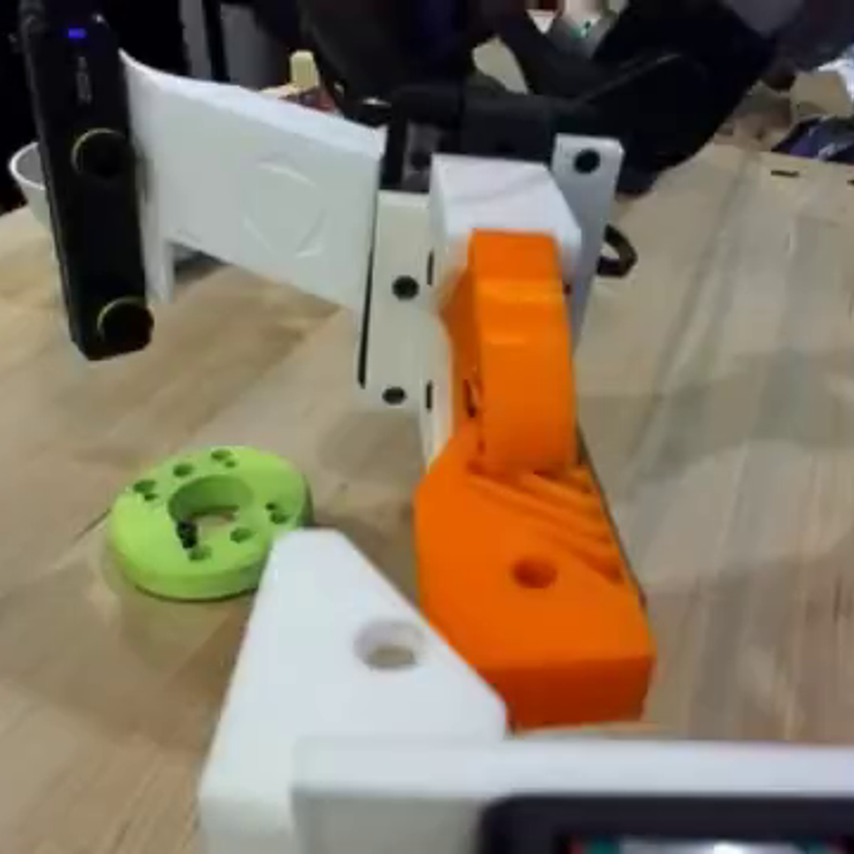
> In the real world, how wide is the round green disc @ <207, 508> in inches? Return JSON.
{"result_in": 3.4}
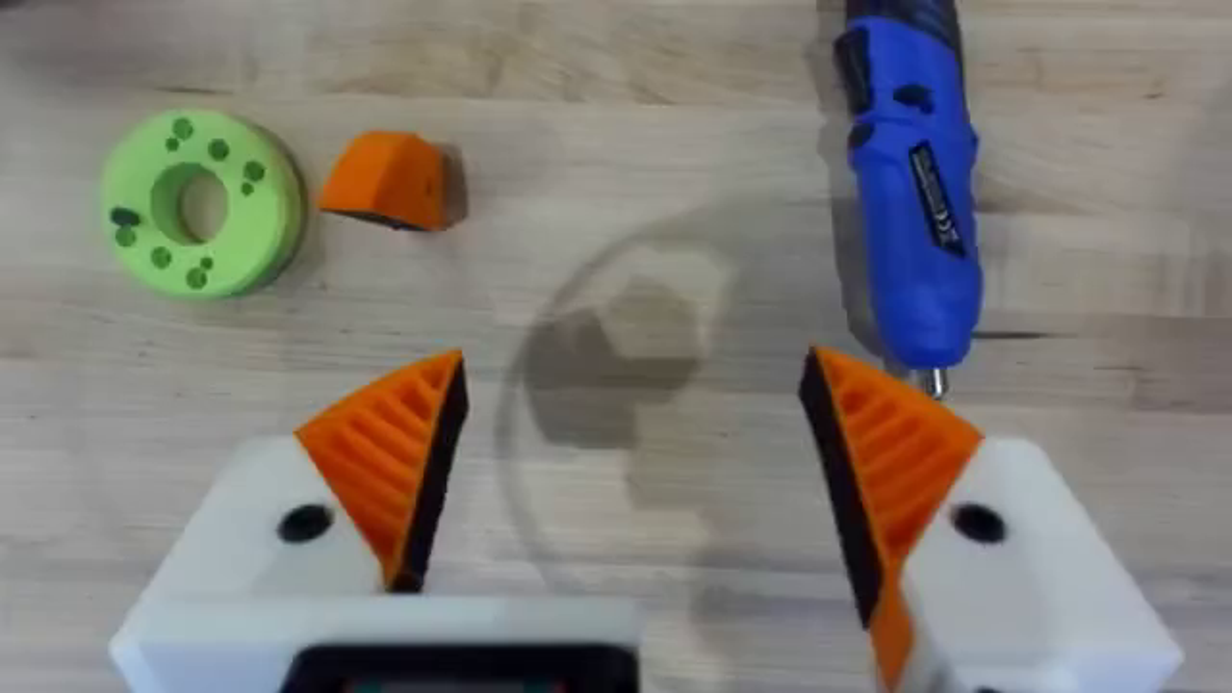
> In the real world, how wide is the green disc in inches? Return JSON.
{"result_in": 3.6}
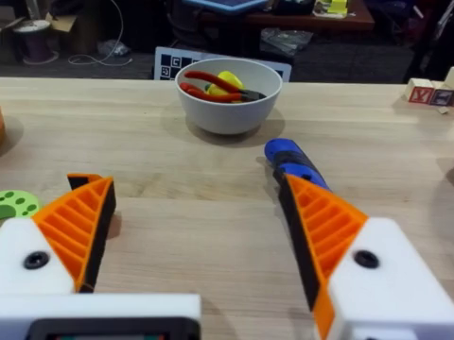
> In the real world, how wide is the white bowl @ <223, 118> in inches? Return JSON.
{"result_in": 5.1}
